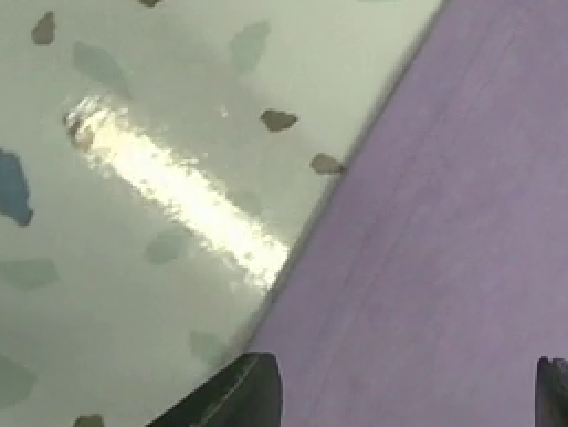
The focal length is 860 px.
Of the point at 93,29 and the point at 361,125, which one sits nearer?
the point at 93,29

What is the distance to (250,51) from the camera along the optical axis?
0.20m

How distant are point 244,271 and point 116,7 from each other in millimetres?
64

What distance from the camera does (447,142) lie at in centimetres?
22.8

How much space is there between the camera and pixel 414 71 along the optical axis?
22.3 centimetres

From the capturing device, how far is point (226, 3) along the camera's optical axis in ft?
0.66

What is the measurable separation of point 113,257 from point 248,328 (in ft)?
0.12

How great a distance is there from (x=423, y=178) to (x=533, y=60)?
5.0 cm

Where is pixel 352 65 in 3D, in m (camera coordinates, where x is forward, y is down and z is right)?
(0.215, -0.037, 0.017)

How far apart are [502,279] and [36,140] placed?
0.13 metres

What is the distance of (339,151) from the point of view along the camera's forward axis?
0.21 m

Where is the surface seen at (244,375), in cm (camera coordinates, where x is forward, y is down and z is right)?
(13.1, 2.4, -0.5)

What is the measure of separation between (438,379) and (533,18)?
0.343ft

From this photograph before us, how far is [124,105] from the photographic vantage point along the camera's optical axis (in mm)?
195

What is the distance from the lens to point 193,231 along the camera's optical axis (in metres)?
0.20

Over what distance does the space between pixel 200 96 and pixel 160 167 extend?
18 millimetres

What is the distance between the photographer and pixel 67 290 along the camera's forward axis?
19.3cm

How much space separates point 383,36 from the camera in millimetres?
218

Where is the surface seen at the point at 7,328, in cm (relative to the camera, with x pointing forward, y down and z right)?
(18.9, 2.4, -5.5)
